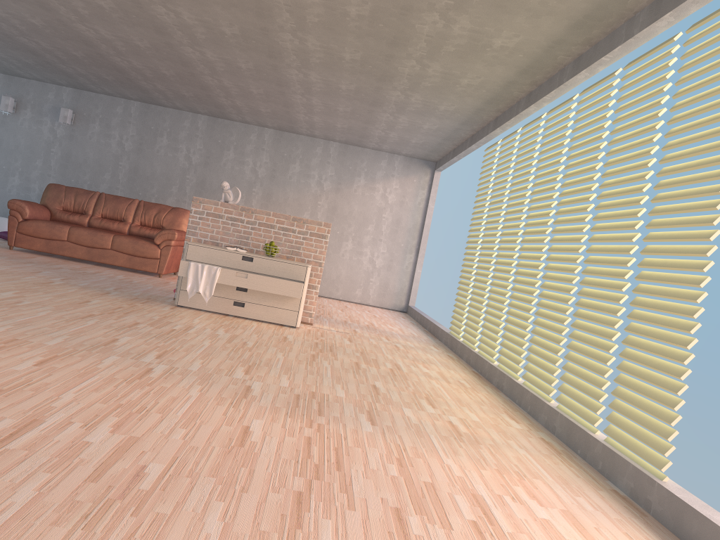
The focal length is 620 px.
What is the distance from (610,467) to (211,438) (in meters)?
1.84

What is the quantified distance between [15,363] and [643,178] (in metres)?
3.22

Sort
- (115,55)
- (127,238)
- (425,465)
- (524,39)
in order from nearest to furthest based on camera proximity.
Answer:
(425,465), (524,39), (115,55), (127,238)

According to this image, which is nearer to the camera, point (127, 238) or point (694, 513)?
point (694, 513)

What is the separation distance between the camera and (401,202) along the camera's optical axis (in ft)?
32.9

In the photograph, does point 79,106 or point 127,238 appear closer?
point 127,238

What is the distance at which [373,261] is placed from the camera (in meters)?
10.0

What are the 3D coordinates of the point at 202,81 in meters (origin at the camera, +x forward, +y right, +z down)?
(7.44, -1.88, -2.25)

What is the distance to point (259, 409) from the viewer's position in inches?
117

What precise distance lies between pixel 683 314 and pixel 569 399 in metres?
1.14

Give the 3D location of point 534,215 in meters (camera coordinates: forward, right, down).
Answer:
(4.78, 1.34, -0.42)

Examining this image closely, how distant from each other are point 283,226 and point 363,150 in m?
4.02

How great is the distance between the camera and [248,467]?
2208 millimetres

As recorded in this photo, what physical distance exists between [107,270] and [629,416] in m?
6.66

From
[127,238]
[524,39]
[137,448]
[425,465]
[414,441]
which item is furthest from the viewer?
[127,238]

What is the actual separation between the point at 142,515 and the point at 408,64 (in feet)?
14.6

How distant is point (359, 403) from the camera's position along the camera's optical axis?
347 centimetres

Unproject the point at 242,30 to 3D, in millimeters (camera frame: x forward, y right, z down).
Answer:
(5258, -993, -2019)

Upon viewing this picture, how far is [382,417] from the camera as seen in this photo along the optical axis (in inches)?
128

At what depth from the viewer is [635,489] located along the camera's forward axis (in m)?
2.68

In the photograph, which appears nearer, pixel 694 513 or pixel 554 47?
pixel 694 513

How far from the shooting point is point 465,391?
4415 mm

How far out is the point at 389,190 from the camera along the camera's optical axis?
9993mm
